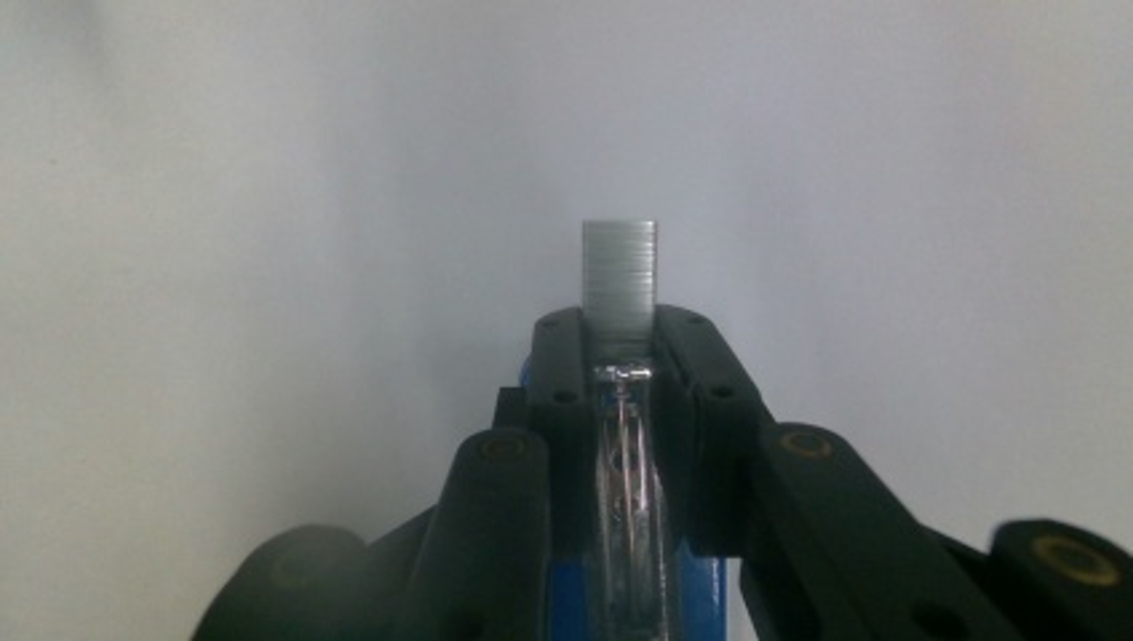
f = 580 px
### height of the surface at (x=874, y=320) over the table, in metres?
Approx. 0.000 m

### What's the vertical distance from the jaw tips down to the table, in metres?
Approx. 0.059 m

